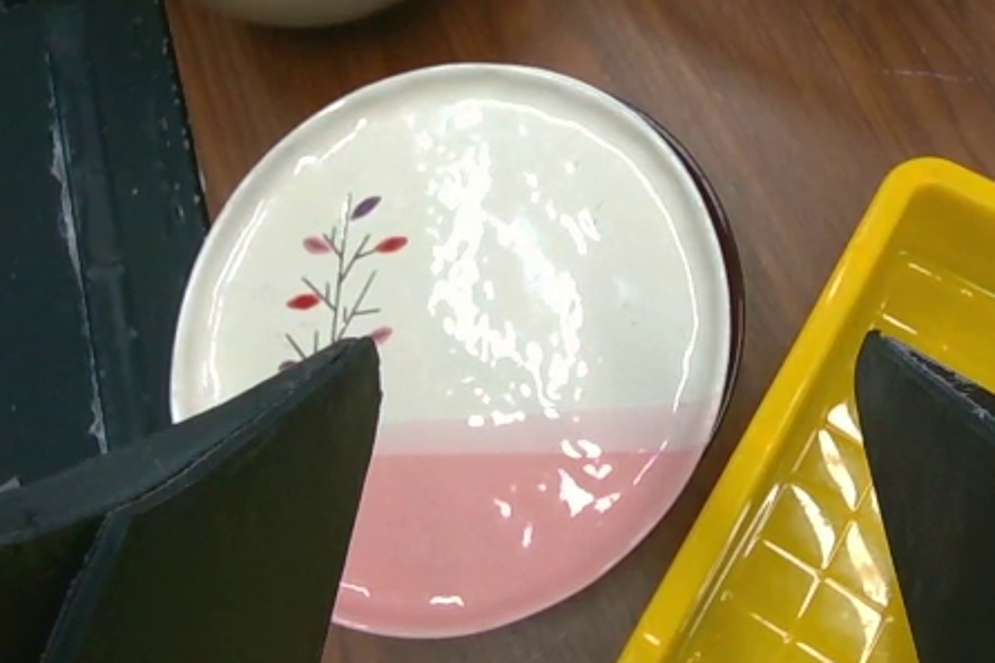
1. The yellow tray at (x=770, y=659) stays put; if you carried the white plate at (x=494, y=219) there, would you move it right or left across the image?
Right.
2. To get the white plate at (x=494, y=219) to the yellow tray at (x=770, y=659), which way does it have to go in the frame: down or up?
Down.
